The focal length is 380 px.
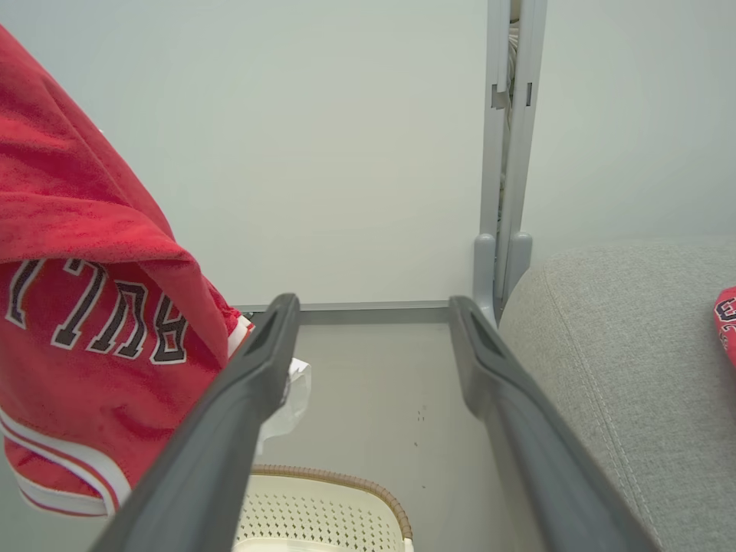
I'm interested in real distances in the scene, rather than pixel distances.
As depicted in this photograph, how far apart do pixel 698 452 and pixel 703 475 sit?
0.62 inches

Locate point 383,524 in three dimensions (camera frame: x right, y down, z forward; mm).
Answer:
(18, 290, 435)

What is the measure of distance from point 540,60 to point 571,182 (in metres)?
0.214

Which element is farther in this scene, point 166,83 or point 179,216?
point 179,216

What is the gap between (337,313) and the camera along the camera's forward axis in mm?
962

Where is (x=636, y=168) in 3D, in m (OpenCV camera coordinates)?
(0.460, -0.185, 0.643)

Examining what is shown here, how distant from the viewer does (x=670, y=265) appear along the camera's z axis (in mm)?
383

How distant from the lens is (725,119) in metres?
0.586

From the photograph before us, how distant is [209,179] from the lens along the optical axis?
0.743 metres

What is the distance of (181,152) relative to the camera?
717mm

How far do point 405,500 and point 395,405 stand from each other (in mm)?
172

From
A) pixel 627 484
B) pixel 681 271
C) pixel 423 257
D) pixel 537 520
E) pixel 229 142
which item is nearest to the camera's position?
pixel 537 520

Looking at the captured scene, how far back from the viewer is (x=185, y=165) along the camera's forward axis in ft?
2.403

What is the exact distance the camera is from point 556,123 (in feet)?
2.042

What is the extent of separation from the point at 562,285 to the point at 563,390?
13.5 centimetres

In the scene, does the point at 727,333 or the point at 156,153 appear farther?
the point at 156,153

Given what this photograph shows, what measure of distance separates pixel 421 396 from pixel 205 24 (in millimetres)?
747

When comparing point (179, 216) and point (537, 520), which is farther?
point (179, 216)

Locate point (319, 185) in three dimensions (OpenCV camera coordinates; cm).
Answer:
(-9.4, -17.6, 72.7)

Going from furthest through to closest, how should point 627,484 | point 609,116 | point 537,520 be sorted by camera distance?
point 609,116 → point 627,484 → point 537,520

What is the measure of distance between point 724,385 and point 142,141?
89.3cm

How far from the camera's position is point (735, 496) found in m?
0.207

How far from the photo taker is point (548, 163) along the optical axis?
0.658 metres
